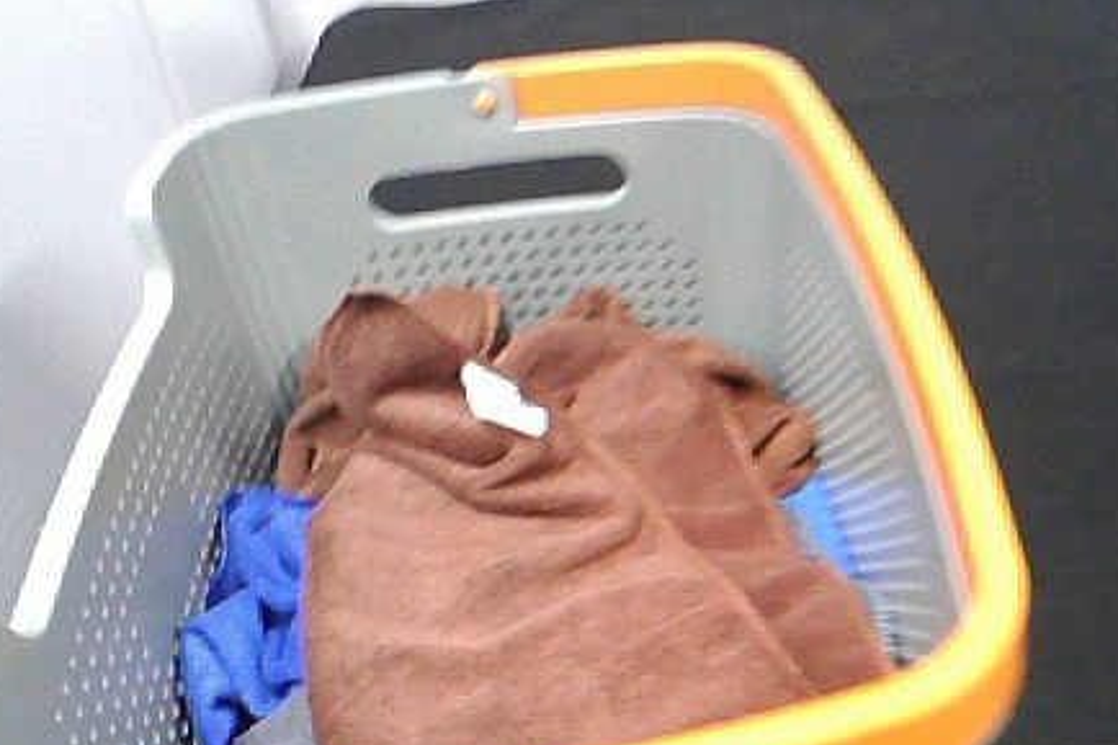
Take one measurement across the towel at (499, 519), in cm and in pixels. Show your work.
True size ≈ 21.3 cm
Edges: (306, 571), (813, 435)
Apparent size = √((813 − 306)² + (571 − 435)²) = 525 px
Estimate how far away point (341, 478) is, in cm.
47.5
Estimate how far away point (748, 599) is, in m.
0.42
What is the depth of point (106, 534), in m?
0.41
